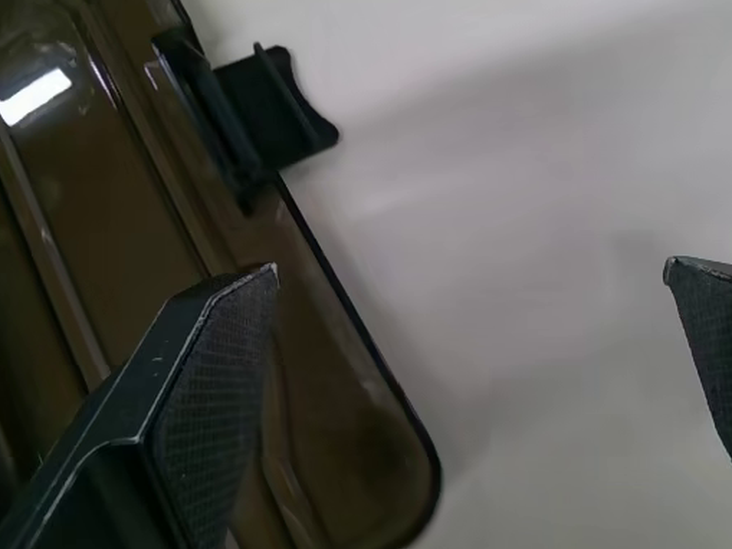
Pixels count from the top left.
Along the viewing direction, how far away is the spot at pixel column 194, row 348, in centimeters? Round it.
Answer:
Roughly 7 centimeters from the viewpoint.
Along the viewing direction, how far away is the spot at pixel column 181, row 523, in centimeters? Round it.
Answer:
Roughly 6 centimeters from the viewpoint.
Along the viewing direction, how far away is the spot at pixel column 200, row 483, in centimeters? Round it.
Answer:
Roughly 7 centimeters from the viewpoint.
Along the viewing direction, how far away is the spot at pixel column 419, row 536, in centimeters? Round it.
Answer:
Roughly 11 centimeters from the viewpoint.
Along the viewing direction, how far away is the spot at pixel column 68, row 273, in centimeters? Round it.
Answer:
Roughly 13 centimeters from the viewpoint.
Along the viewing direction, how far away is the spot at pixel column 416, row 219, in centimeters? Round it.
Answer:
Roughly 13 centimeters from the viewpoint.
